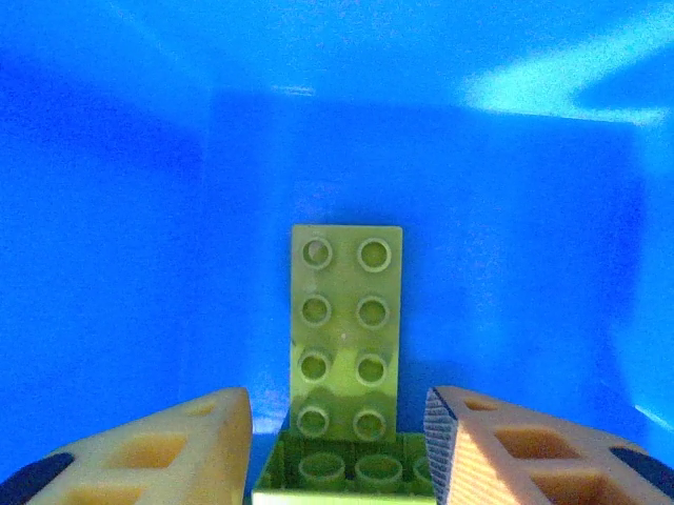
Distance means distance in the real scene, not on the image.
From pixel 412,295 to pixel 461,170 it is 4.0 cm.
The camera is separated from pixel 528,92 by 11.1 cm.
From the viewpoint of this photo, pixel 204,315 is 13.3 cm away.
